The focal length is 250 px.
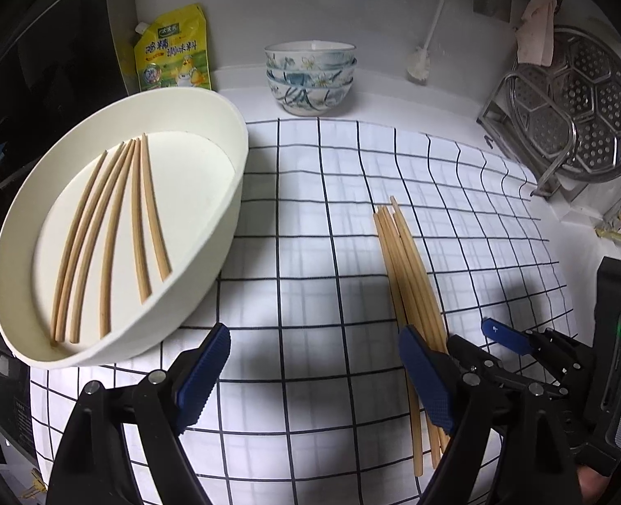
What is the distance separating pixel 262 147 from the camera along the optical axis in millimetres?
262

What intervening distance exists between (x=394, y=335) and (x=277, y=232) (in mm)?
129

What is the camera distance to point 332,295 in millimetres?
194

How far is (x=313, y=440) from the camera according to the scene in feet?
0.455

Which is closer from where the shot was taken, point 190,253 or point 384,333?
point 190,253

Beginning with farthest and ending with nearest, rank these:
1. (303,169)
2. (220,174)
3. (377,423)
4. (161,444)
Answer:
(303,169) → (220,174) → (377,423) → (161,444)

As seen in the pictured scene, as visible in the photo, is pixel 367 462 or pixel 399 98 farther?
pixel 399 98

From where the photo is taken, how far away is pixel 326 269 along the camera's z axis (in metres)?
0.205

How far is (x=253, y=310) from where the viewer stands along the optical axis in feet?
0.596

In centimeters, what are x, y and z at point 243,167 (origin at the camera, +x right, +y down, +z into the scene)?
(-4.1, -5.2, 14.2)

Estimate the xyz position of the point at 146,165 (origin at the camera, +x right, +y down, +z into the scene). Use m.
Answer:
(-0.172, -0.093, 0.212)

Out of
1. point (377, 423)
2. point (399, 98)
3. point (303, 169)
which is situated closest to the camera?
point (377, 423)

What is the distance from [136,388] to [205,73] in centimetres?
42.2

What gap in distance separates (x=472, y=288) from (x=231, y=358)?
0.225 meters

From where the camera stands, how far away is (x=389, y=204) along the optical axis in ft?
0.811

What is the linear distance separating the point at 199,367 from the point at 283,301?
0.110 metres

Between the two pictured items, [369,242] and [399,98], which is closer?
[369,242]

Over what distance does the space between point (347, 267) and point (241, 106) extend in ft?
0.952

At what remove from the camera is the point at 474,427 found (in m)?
0.046

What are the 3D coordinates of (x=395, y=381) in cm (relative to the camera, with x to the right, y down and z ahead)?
(6.4, 9.7, 16.5)

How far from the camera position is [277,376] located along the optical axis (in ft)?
0.524

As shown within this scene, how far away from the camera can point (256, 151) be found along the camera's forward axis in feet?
0.852

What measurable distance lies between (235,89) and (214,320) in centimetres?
37.6
